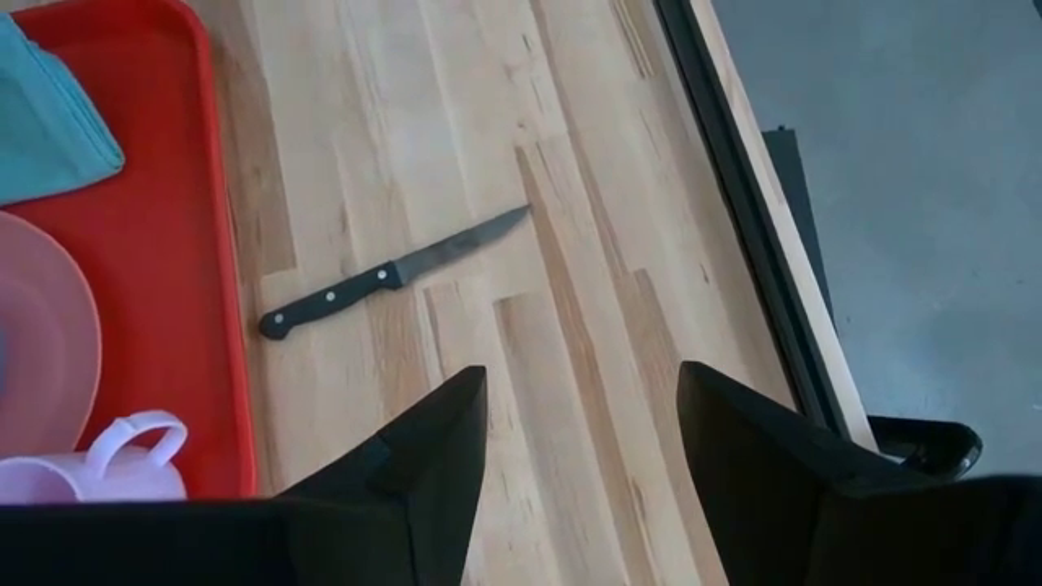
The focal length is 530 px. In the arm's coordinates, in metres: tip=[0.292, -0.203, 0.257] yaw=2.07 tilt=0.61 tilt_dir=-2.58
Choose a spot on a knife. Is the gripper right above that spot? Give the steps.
Knife: at (396, 274)
Going straight down, the gripper lands at: (560, 418)
Gap right in the image ≈ -0.117 m
Gap up in the image ≈ 0.099 m
Image right, in the arm's axes = (cos(yaw), sin(yaw)) = (cos(2.07), sin(2.07)) = (-0.479, 0.878)
Image up, in the arm's axes = (-sin(yaw), cos(yaw)) = (-0.878, -0.479)
Move = gap right × image right + gap up × image up = -0.117 × (-0.479, 0.878) + 0.099 × (-0.878, -0.479) = (-0.031, -0.150) m
New position = tip + move = (0.292, -0.203) + (-0.031, -0.150) = (0.261, -0.353) m
Length of the move = √((-0.031)² + (-0.150)²) = 0.153 m
Lined up (within 0.02 m)? 0.153 ≥ 0.02, so no
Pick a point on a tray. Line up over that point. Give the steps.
Tray: at (142, 227)
Going straight down, the gripper lands at: (560, 418)
Gap right in the image ≈ -0.316 m
Gap up in the image ≈ 0.138 m
Image right, in the arm's axes = (cos(yaw), sin(yaw)) = (cos(2.07), sin(2.07)) = (-0.479, 0.878)
Image up, in the arm's axes = (-sin(yaw), cos(yaw)) = (-0.878, -0.479)
Move = gap right × image right + gap up × image up = -0.316 × (-0.479, 0.878) + 0.138 × (-0.878, -0.479) = (0.030, -0.344) m
New position = tip + move = (0.292, -0.203) + (0.030, -0.344) = (0.322, -0.547) m
Length of the move = √(0.030² + (-0.344)²) = 0.345 m
Lined up before the move (within 0.02 m)? 0.345 ≥ 0.02, so no
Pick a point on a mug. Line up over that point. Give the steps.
Mug: at (121, 471)
Going straight down, the gripper lands at: (560, 418)
Gap right in the image ≈ -0.259 m
Gap up in the image ≈ -0.034 m
Image right, in the arm's axes = (cos(yaw), sin(yaw)) = (cos(2.07), sin(2.07)) = (-0.479, 0.878)
Image up, in the arm's axes = (-sin(yaw), cos(yaw)) = (-0.878, -0.479)
Move = gap right × image right + gap up × image up = -0.259 × (-0.479, 0.878) + (-0.034) × (-0.878, -0.479) = (0.154, -0.211) m
New position = tip + move = (0.292, -0.203) + (0.154, -0.211) = (0.446, -0.414) m
Length of the move = √(0.154² + (-0.211)²) = 0.261 m
Lined up before the move (within 0.02 m)? 0.261 ≥ 0.02, so no
